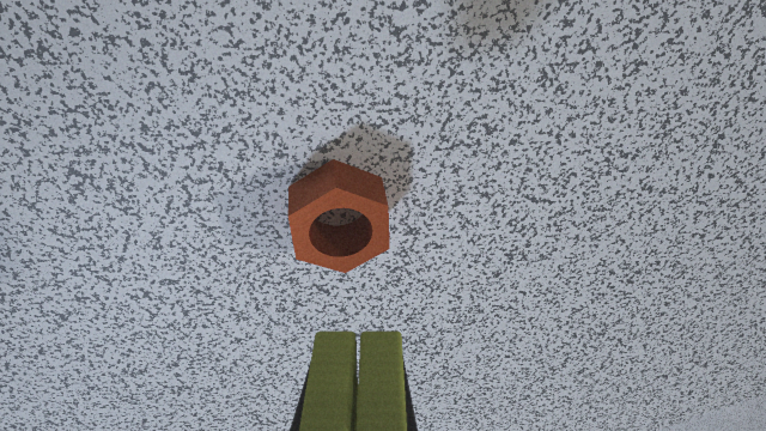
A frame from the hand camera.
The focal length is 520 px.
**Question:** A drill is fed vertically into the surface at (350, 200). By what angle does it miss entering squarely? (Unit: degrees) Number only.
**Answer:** 1

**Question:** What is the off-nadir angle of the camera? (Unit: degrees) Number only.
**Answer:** 39

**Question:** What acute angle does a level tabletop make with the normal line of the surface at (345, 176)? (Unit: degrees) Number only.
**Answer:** 0

